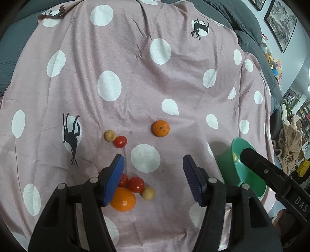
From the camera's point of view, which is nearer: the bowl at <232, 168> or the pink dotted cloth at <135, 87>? That's the bowl.
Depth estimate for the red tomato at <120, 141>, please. 9.7in.
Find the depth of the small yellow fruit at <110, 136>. 9.5in.
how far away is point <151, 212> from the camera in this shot 7.1in.
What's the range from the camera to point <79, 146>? 6.9in from the camera.
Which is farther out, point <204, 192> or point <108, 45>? My answer is point <108, 45>.
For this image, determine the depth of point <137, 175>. I'd estimate 8.9in.
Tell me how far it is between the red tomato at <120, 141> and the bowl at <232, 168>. Somewhere around 10.3in.
